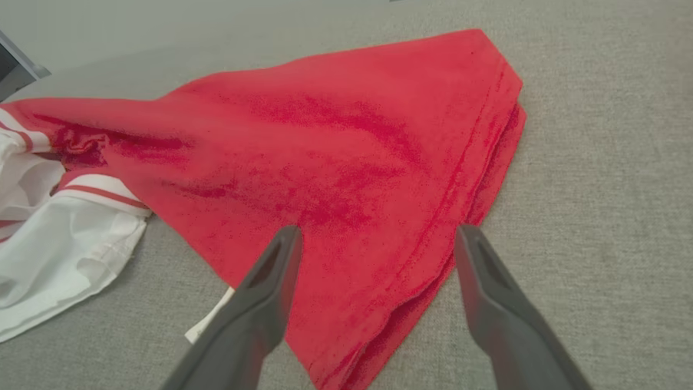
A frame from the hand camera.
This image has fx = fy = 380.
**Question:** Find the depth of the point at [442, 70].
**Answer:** About 20.6 cm.

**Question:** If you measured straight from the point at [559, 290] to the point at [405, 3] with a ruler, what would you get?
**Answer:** About 29.5 cm.

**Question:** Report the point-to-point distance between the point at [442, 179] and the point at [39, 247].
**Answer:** About 22.7 cm.

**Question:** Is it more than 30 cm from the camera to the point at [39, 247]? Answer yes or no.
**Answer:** No.

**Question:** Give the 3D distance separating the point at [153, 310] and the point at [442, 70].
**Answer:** About 19.9 cm.

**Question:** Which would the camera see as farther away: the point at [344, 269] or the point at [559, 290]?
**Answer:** The point at [344, 269].

